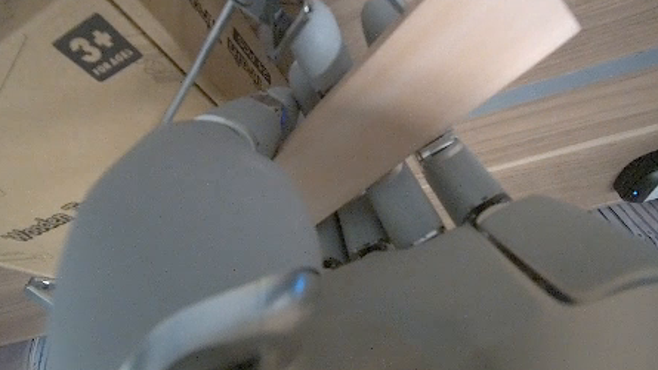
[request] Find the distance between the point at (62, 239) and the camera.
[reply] 19.7 cm
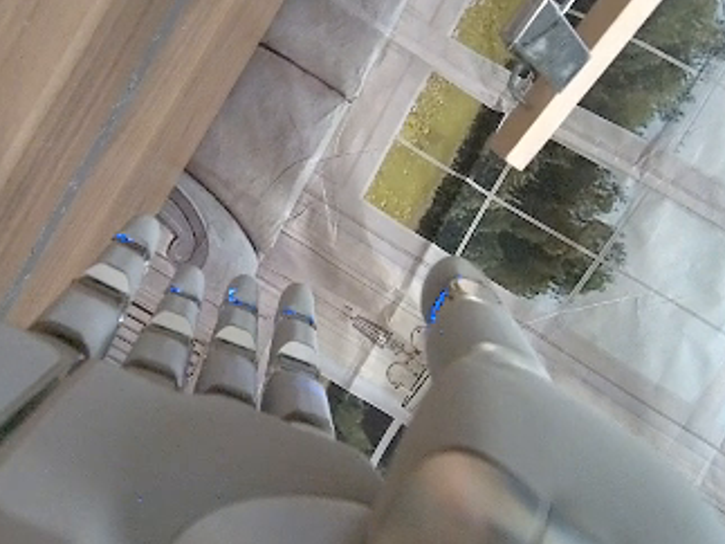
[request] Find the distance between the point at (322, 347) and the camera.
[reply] 60.2 cm
